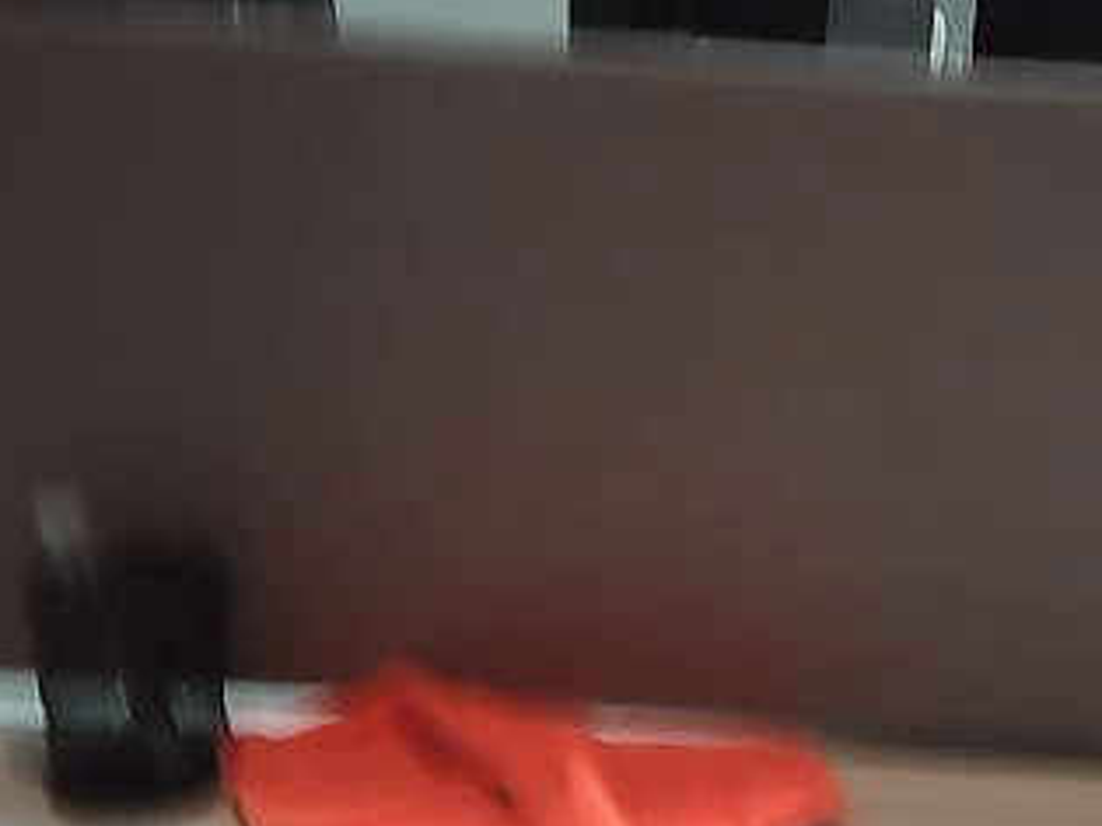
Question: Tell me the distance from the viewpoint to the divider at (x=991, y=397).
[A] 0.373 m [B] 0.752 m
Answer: B

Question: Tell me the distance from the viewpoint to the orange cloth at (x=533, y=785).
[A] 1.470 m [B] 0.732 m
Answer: B

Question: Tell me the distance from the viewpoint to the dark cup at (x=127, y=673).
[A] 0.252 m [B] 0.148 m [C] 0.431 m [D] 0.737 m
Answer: D

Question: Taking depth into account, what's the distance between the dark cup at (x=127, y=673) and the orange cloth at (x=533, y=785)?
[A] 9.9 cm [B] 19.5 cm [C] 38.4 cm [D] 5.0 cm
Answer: B

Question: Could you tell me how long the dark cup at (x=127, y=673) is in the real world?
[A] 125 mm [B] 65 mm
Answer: A

